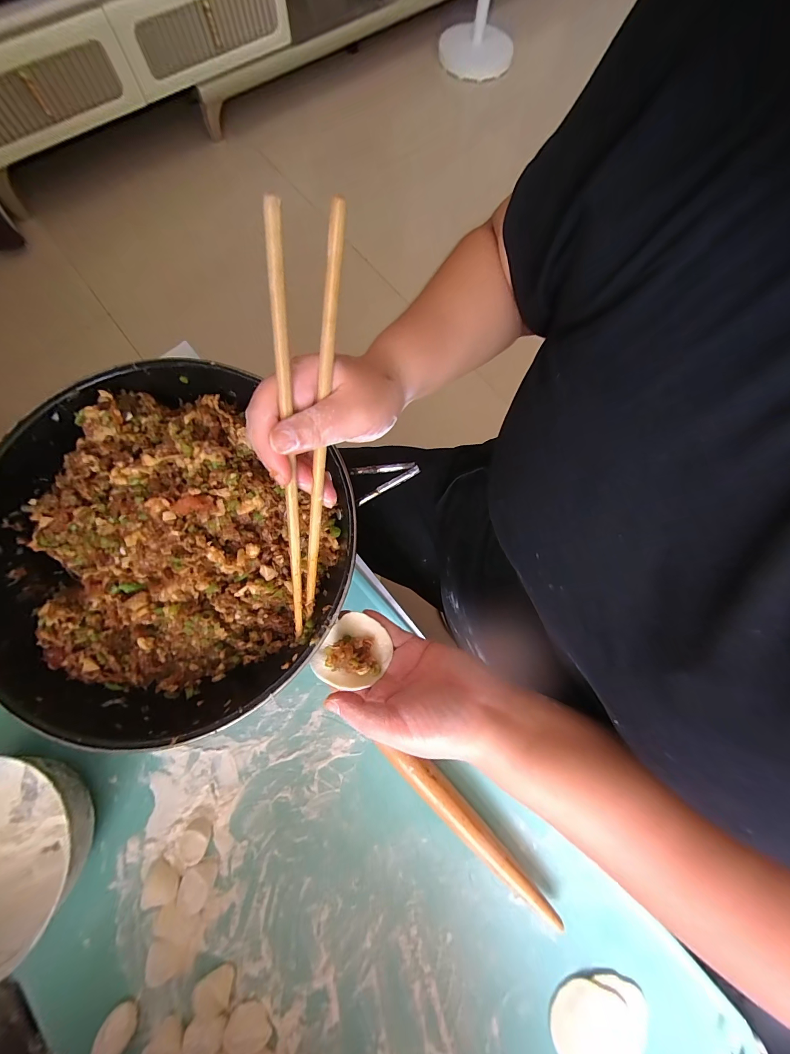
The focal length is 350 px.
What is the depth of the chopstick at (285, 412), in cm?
21.3
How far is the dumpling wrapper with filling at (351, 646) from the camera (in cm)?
27.1
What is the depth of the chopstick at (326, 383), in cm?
21.8
